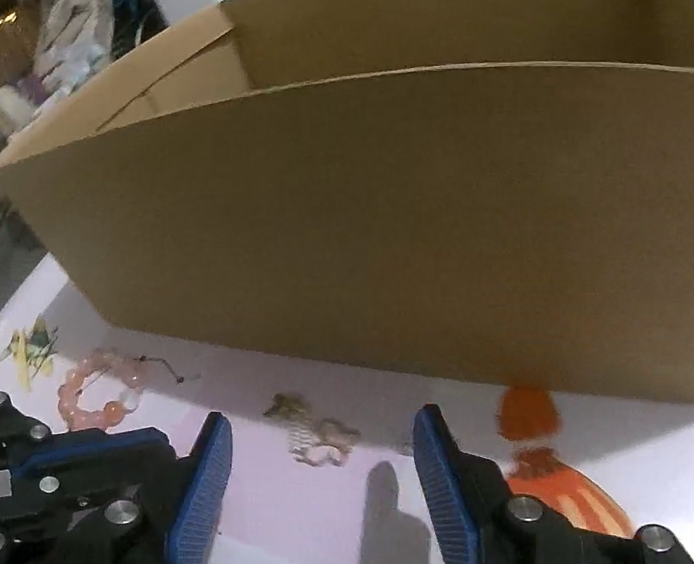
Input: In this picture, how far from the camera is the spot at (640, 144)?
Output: around 73 millimeters
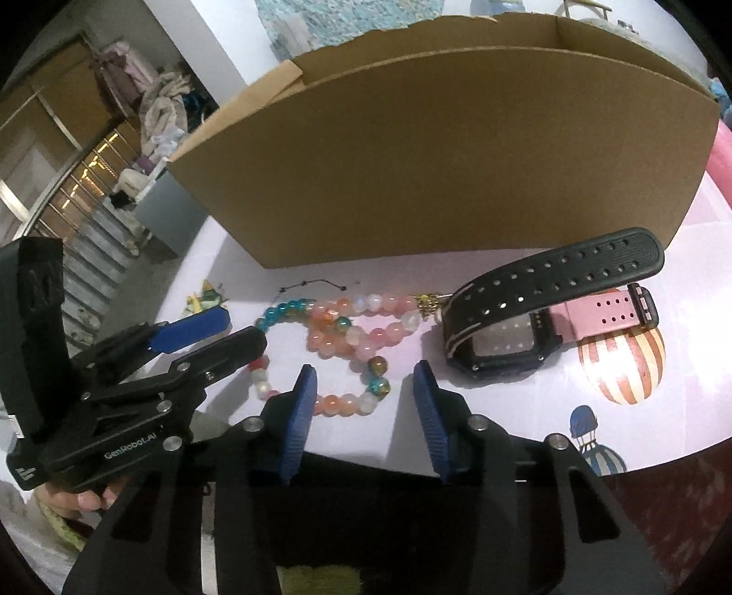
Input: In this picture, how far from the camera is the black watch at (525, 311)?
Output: around 80 millimeters
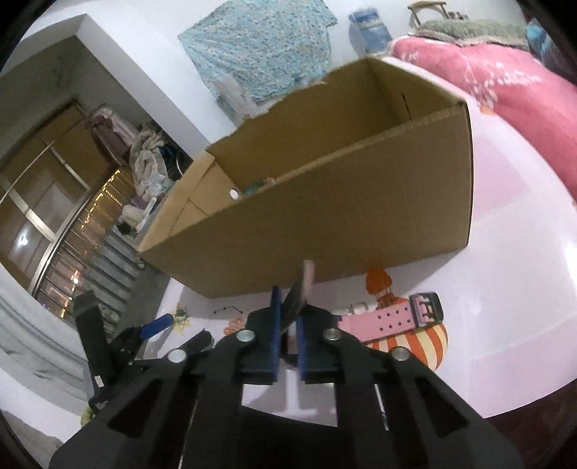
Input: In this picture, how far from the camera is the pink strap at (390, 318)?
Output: around 133 millimeters
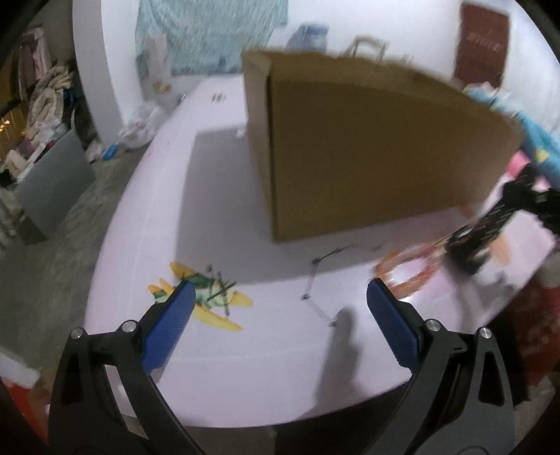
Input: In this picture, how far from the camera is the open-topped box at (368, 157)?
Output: around 107 millimeters
